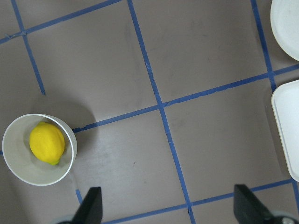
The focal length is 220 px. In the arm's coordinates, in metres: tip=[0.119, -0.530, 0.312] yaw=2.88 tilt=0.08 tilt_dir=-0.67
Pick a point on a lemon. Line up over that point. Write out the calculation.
Lemon: at (47, 142)
Where the gripper would land: (167, 126)
Gap right in the image ≈ -0.243 m
Gap up in the image ≈ -0.021 m
Image right, in the arm's axes = (cos(yaw), sin(yaw)) = (cos(2.88), sin(2.88)) = (-0.966, 0.259)
Image up, in the arm's axes = (-sin(yaw), cos(yaw)) = (-0.259, -0.966)
Move = gap right × image right + gap up × image up = -0.243 × (-0.966, 0.259) + (-0.021) × (-0.259, -0.966) = (0.240, -0.043) m
Target = tip + move = (0.119, -0.530) + (0.240, -0.043) = (0.359, -0.573) m
Length of the move = √(0.240² + (-0.043)²) = 0.244 m
Lined up before moving (within 0.02 m)? 0.244 ≥ 0.02, so no
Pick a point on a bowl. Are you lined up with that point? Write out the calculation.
Bowl: at (18, 170)
Where the gripper would land: (167, 126)
Gap right in the image ≈ -0.311 m
Gap up in the image ≈ -0.081 m
Image right, in the arm's axes = (cos(yaw), sin(yaw)) = (cos(2.88), sin(2.88)) = (-0.966, 0.259)
Image up, in the arm's axes = (-sin(yaw), cos(yaw)) = (-0.259, -0.966)
Move = gap right × image right + gap up × image up = -0.311 × (-0.966, 0.259) + (-0.081) × (-0.259, -0.966) = (0.321, -0.002) m
Target = tip + move = (0.119, -0.530) + (0.321, -0.002) = (0.440, -0.532) m
Length of the move = √(0.321² + (-0.002)²) = 0.321 m
Lined up (within 0.02 m)? 0.321 ≥ 0.02, so no
